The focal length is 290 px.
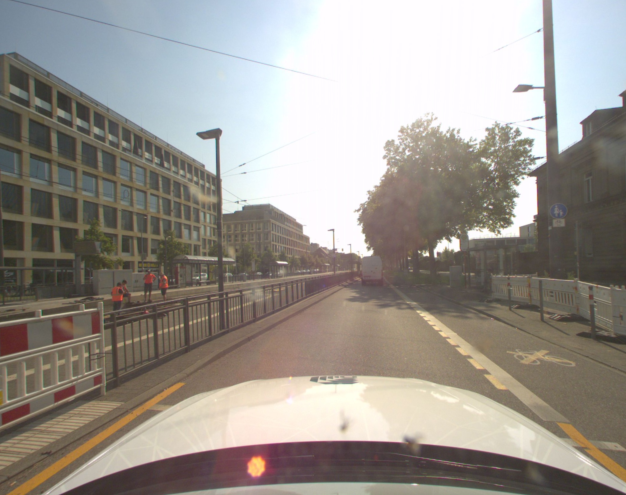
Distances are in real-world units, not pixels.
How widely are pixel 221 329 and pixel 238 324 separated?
64cm

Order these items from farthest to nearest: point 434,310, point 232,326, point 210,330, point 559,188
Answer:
point 559,188 > point 434,310 > point 232,326 > point 210,330

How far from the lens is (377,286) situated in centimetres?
2444

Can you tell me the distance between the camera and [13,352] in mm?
2766

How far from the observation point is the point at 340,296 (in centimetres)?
1531

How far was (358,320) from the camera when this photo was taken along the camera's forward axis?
822 centimetres

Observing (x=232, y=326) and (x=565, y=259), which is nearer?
(x=232, y=326)

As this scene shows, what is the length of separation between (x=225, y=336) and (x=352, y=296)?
1036 centimetres

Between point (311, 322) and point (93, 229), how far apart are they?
33.6 meters

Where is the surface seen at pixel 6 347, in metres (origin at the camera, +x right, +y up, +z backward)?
(-2.74, -0.89, -2.70)

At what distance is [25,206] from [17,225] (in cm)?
213

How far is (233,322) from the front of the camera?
7.91 metres

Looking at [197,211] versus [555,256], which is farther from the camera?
[197,211]

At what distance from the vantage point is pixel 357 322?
25.8 ft

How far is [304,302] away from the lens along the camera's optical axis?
12.1 meters

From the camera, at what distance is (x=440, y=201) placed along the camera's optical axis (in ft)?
81.7

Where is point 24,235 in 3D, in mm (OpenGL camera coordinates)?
(-29974, 1097, -32115)

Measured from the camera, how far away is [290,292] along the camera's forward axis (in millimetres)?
11108

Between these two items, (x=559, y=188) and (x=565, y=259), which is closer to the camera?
(x=565, y=259)

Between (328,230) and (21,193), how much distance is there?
3311 cm

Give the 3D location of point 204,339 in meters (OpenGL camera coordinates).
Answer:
(-1.99, -1.69, -5.37)

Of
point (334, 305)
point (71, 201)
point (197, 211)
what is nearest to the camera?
point (334, 305)

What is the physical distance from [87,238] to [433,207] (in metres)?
34.0
